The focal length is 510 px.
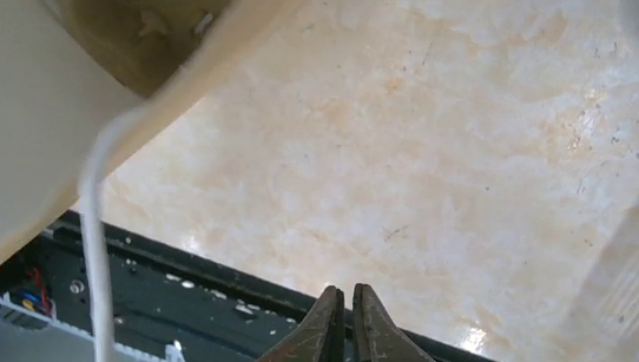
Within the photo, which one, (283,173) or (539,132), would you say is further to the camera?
(283,173)

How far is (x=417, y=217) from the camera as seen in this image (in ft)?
1.332

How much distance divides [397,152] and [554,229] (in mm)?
135

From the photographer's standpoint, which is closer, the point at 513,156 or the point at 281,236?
the point at 513,156

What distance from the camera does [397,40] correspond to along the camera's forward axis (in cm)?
35.7

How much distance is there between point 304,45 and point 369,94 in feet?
0.192

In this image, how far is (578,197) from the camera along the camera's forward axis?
0.362m

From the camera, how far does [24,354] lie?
604 millimetres

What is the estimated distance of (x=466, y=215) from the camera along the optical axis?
1.290 ft

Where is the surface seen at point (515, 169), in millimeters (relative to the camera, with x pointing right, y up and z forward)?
(145, 9, 367)

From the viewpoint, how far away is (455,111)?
0.364 meters

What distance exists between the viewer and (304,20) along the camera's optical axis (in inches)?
14.61

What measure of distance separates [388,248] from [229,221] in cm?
14.4

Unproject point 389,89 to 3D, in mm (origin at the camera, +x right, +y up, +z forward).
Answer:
(52, 66, 372)

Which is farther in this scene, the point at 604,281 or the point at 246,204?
the point at 246,204

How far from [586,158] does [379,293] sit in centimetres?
20.4

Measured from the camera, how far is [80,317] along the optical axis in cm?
56.0

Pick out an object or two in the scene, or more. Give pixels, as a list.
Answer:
- brown cup carrier [139, 20]
